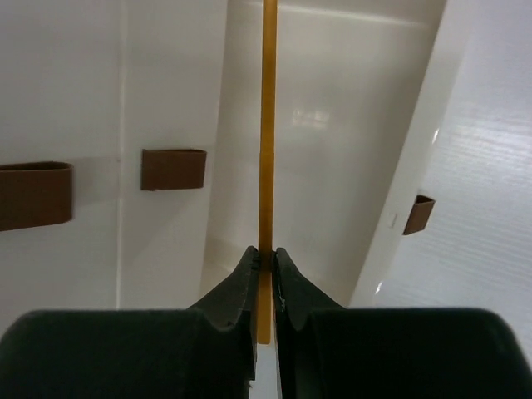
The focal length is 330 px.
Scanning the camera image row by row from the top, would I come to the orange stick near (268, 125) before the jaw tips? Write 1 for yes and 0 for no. 1
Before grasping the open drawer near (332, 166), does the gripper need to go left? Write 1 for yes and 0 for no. 0
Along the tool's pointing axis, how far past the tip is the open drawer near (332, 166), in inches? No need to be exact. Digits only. 4
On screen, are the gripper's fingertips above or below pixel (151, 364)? above
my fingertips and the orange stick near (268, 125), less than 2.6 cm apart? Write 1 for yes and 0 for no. 0
